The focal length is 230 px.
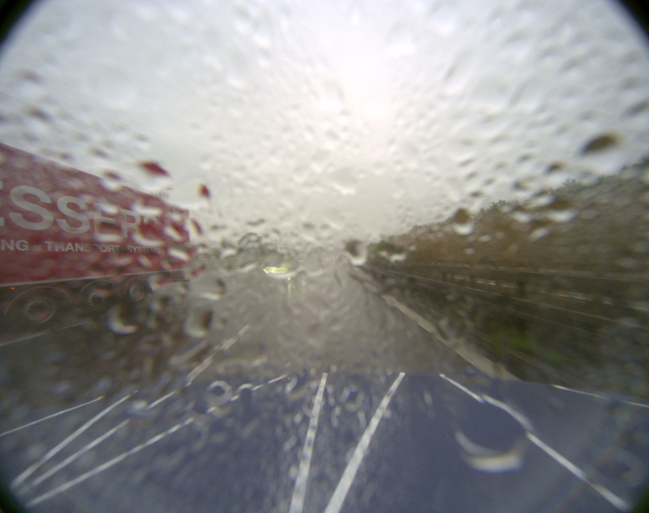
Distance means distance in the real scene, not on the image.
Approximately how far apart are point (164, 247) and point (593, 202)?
12057mm

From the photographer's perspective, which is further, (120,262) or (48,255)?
(120,262)

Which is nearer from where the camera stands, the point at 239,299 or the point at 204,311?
the point at 204,311

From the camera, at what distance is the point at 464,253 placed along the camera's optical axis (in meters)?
6.12

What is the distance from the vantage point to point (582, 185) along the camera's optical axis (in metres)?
32.1

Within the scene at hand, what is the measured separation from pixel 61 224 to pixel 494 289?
39.3ft

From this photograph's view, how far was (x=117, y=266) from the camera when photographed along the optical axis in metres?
7.06

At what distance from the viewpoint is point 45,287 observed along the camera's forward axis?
5251 millimetres

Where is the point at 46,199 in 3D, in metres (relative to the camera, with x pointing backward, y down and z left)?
(-5.32, -1.40, 6.51)

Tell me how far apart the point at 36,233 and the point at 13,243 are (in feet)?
1.47

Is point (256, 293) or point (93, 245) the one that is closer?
point (93, 245)

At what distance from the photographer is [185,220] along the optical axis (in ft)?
34.5

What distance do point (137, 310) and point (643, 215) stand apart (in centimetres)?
1164

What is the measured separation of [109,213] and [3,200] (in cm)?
226

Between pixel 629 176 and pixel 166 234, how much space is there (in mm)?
39442

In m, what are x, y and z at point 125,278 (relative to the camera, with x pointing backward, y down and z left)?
(-7.31, 0.62, 6.42)

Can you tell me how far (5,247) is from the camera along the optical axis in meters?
4.63

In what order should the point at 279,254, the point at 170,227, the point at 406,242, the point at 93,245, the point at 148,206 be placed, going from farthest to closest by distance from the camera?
1. the point at 279,254
2. the point at 406,242
3. the point at 170,227
4. the point at 148,206
5. the point at 93,245

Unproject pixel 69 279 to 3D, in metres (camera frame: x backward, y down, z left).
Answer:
(-5.75, 0.52, 6.45)

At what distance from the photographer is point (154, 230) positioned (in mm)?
8596

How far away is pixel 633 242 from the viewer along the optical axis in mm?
2936

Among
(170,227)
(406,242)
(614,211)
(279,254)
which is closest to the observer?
(614,211)

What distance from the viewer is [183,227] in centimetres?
1031
